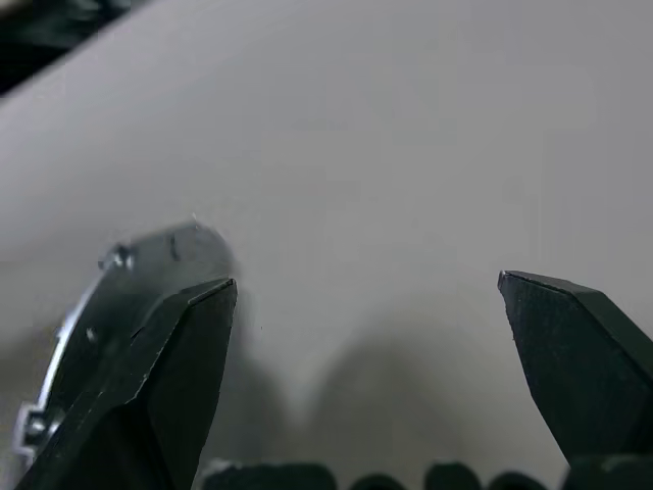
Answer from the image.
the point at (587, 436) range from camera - 0.069 meters.
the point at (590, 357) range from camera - 0.069 meters.
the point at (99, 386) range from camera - 0.060 meters.
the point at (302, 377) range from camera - 0.164 meters.
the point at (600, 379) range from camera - 0.067 meters.
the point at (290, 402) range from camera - 0.158 meters.
